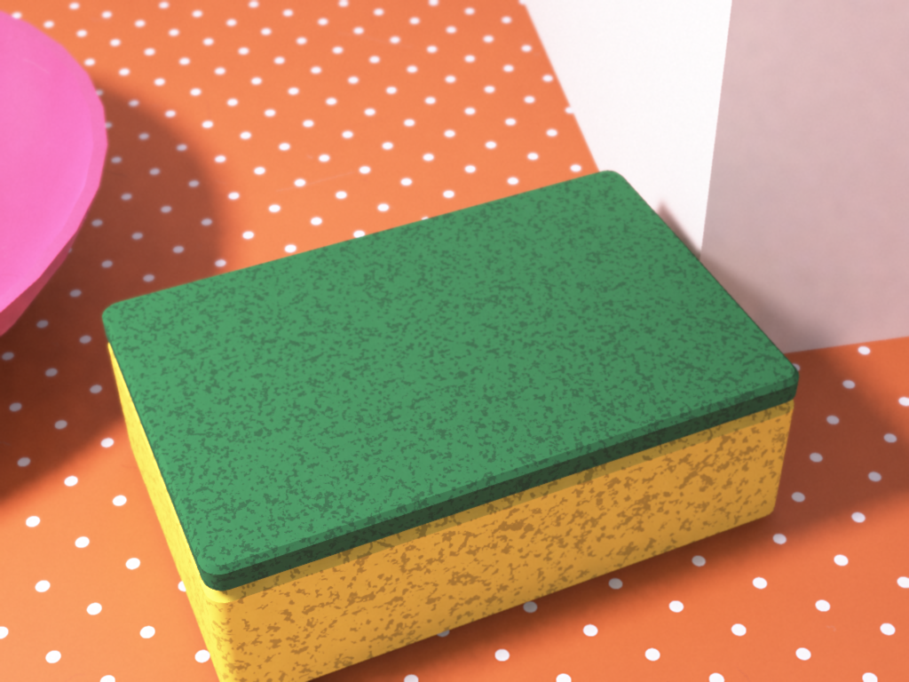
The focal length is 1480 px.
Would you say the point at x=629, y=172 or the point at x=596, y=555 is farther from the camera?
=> The point at x=629, y=172
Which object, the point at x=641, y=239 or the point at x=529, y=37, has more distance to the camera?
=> The point at x=529, y=37
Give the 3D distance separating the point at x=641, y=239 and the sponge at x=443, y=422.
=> 6.4 cm
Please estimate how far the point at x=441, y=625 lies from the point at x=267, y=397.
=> 5.1 cm
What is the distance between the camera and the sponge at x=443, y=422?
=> 25.7 cm
